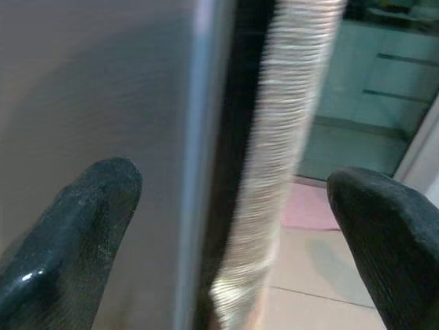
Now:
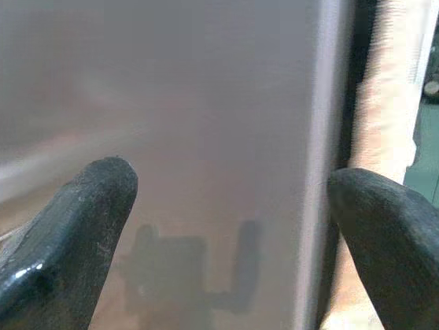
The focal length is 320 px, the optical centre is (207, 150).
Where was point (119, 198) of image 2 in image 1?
on the gripper
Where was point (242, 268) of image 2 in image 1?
hidden
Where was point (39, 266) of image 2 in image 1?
on the gripper
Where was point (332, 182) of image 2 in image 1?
on the gripper
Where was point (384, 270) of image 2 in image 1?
on the gripper
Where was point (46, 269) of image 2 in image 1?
on the gripper
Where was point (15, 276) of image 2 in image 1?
on the gripper
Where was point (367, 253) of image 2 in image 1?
on the gripper
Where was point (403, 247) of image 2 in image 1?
on the gripper
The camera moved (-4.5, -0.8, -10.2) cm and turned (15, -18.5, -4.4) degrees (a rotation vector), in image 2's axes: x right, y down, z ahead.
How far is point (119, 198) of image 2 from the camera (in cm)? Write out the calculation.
Match in image 1: it moves with the camera, so can't triangulate
Depth ≈ 8.6 cm
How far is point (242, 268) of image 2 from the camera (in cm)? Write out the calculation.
Match in image 1: hidden, so can't triangulate
Depth ≈ 23.4 cm
